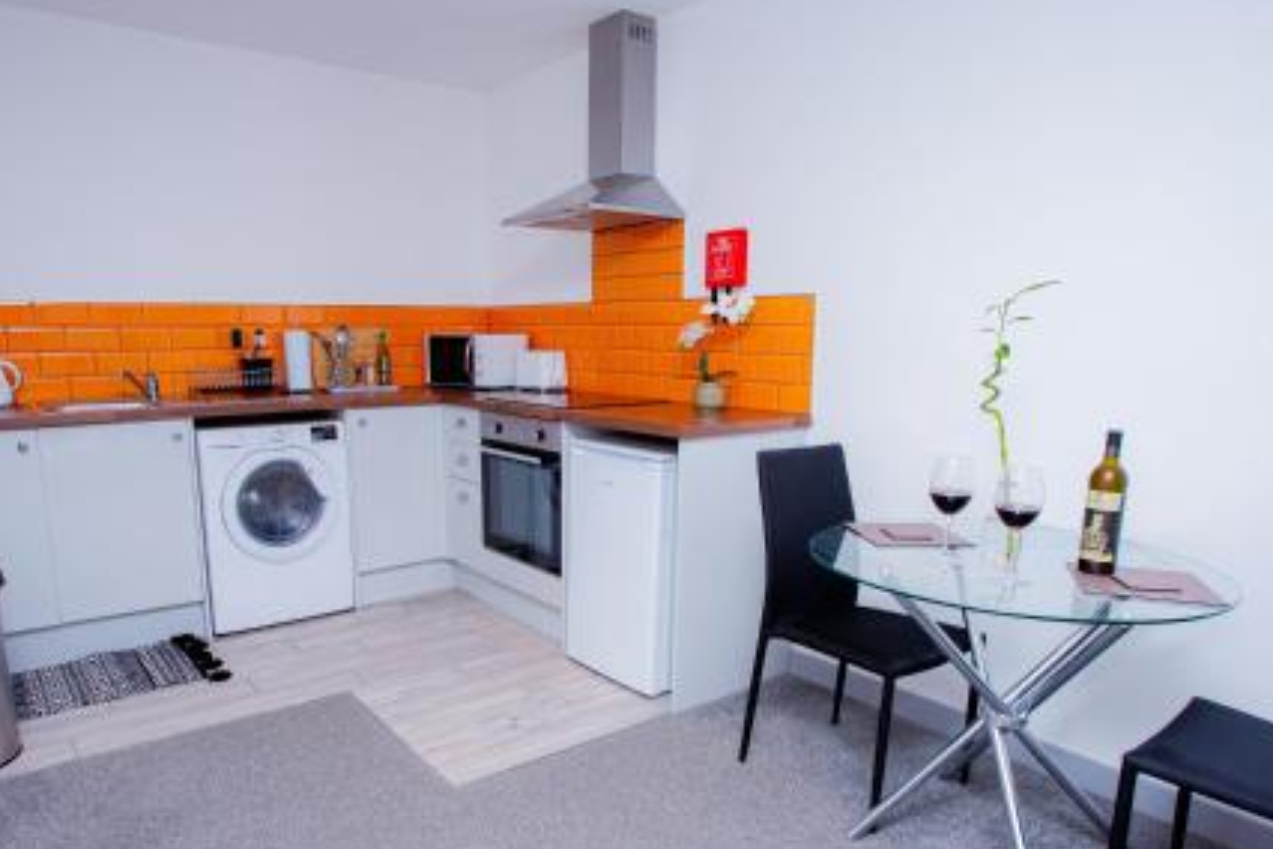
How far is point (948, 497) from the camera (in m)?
1.994
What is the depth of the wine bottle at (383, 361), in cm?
438.5
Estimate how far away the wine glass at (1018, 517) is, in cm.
191.2
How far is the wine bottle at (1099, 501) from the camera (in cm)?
185.8
